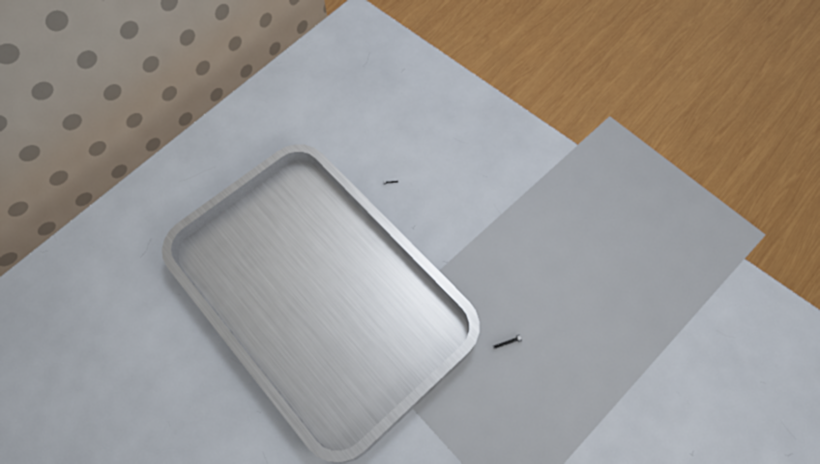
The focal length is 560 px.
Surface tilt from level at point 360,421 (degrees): 0
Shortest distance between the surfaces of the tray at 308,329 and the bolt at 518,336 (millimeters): 17
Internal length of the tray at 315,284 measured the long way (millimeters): 271
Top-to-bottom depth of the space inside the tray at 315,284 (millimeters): 18
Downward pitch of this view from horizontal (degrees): 66
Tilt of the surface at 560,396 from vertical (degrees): 90
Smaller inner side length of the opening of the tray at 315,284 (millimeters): 173
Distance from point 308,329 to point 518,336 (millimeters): 200
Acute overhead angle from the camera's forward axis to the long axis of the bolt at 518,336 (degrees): 72
